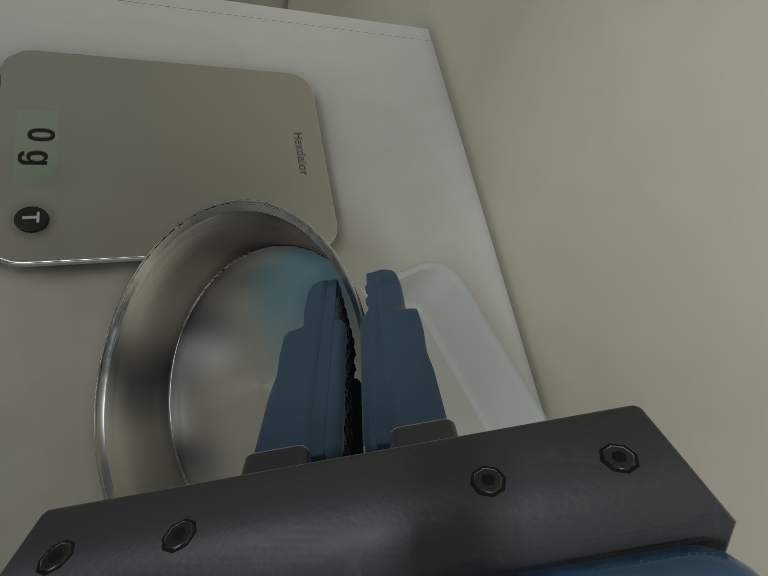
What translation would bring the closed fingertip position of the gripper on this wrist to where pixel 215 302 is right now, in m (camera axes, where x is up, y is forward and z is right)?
(0.000, 0.059, -0.075)

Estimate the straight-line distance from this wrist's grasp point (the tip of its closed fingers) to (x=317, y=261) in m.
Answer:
0.041

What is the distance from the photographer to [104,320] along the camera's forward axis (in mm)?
276

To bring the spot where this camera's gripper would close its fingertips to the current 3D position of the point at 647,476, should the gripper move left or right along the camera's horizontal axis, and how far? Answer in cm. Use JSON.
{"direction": "right", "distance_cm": 4.2}

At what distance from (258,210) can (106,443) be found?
12.8 centimetres

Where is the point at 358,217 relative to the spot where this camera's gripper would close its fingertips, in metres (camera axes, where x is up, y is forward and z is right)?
(0.068, 0.208, -0.013)

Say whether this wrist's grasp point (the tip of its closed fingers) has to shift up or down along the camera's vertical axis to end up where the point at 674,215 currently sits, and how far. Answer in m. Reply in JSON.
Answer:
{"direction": "up", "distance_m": 0.048}

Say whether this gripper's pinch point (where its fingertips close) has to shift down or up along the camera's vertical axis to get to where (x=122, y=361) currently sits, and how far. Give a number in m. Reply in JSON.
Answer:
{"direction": "down", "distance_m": 0.028}

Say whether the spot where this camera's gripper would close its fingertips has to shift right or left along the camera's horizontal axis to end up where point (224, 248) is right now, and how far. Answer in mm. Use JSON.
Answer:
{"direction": "left", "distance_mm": 67}

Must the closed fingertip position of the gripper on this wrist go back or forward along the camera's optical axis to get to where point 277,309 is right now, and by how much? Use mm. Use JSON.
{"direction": "forward", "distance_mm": 38}

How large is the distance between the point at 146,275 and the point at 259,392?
0.253ft

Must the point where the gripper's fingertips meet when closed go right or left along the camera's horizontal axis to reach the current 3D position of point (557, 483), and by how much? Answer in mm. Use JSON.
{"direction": "right", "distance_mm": 31}

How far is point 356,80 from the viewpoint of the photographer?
41.5cm

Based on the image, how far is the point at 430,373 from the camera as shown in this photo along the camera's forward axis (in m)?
0.094

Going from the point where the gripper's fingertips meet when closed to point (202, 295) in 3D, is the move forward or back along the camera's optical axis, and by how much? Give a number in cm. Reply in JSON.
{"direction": "forward", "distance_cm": 6.4}

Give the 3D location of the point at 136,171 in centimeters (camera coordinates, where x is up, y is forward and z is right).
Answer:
(8.2, 29.9, -17.4)

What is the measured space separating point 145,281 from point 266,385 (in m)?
0.077

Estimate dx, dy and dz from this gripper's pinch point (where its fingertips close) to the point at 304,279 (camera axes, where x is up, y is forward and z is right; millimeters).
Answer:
(11, 33, -26)

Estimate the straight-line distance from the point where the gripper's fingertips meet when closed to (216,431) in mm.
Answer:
101

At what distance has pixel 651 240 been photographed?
0.252 metres
